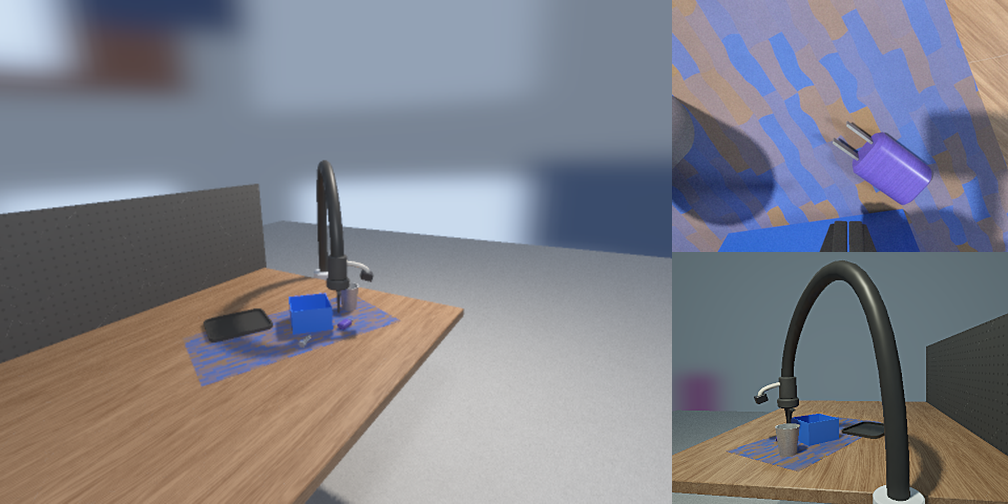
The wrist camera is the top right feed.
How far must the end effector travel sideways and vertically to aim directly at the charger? Right 0.02 metres; up 0.02 metres
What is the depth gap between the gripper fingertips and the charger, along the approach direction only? ~0.02 metres
